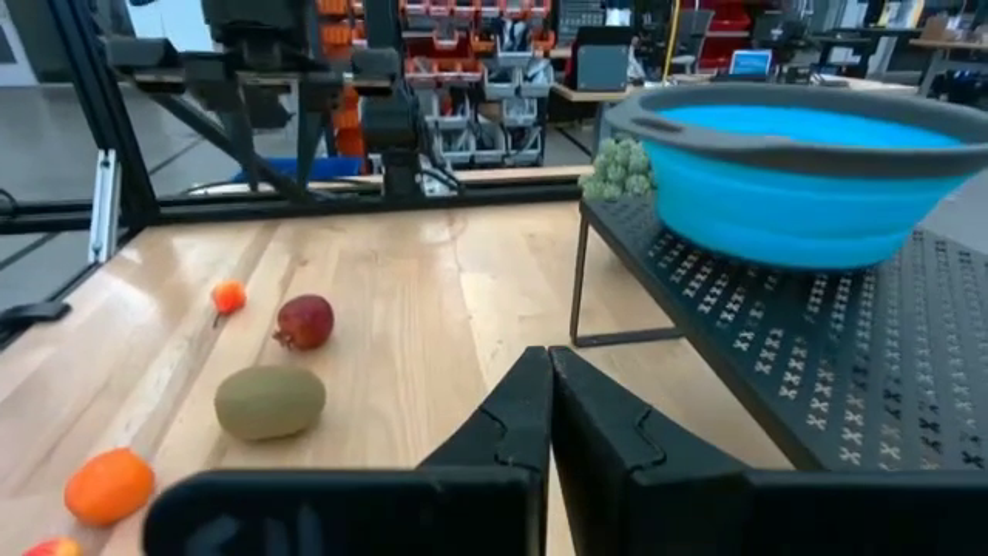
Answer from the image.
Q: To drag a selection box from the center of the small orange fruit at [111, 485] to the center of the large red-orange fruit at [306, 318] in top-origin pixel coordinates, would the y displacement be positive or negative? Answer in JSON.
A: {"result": "negative"}
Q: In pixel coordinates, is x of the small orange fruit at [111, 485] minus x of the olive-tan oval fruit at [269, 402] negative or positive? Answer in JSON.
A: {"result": "negative"}
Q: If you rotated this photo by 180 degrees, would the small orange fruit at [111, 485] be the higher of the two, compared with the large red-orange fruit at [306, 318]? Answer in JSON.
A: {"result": "yes"}
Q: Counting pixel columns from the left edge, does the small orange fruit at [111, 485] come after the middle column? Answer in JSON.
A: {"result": "no"}
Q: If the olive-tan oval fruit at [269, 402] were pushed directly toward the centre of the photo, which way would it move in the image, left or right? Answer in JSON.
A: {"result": "right"}
